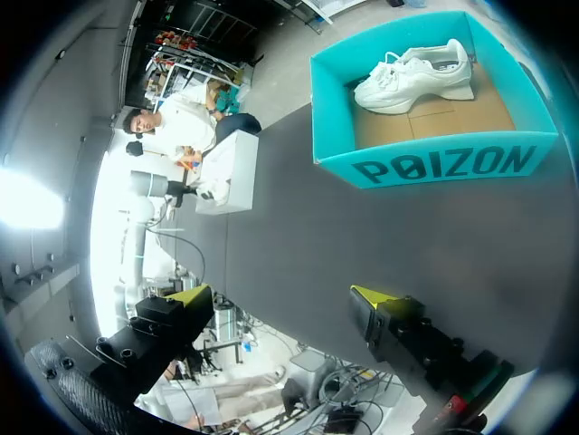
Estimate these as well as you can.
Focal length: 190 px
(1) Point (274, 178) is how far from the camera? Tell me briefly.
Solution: Point (274, 178) sits about 60.3 centimeters away.
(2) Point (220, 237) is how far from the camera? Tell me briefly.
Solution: Point (220, 237) sits about 86.7 centimeters away.
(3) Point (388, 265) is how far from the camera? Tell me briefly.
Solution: Point (388, 265) sits about 32.0 centimeters away.
